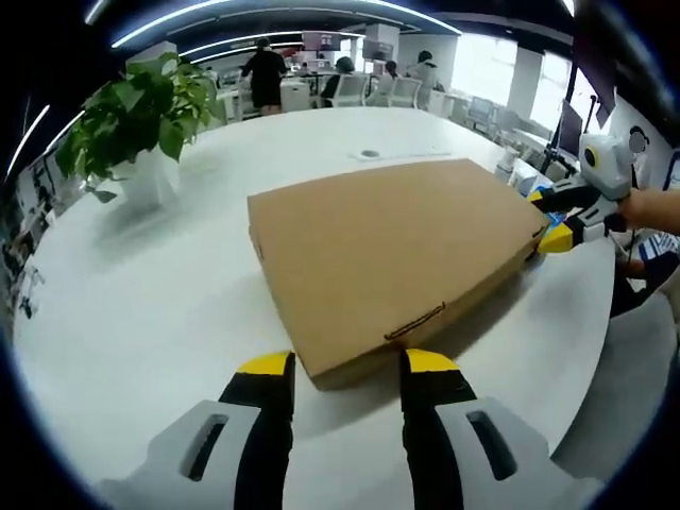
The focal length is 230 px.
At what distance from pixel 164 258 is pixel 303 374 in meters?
0.253

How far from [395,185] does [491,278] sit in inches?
4.36

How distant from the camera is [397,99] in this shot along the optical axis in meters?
2.535

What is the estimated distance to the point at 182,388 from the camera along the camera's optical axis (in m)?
0.136

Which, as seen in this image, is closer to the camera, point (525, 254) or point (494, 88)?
point (525, 254)

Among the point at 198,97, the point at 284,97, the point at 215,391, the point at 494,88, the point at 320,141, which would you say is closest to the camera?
the point at 215,391

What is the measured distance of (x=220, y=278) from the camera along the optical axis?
225mm

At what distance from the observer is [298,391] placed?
0.503 feet

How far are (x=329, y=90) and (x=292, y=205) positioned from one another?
2619mm

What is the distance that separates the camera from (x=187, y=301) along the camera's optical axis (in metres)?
0.200

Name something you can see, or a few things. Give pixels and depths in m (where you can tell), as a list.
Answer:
- round white tabletop [149,298]
- flat brown cardboard shoe box [393,255]: 0.131 m

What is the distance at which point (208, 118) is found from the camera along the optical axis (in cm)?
33.6

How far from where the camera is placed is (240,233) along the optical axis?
0.277m

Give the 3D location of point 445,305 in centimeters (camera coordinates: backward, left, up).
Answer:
(-11.1, -5.2, -2.8)

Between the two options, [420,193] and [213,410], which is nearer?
[213,410]

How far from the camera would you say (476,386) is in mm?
154

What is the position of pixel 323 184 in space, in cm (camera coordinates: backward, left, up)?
(-18.2, 2.1, 5.8)

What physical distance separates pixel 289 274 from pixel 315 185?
0.303 feet
